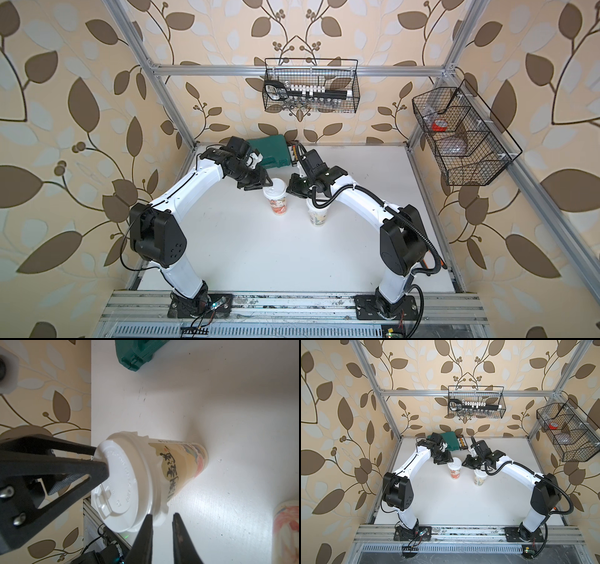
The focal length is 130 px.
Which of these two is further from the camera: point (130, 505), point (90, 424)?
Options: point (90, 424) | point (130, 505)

point (90, 424)

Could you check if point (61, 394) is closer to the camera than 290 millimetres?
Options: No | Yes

No

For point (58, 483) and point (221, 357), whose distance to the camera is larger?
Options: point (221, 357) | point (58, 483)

point (221, 357)

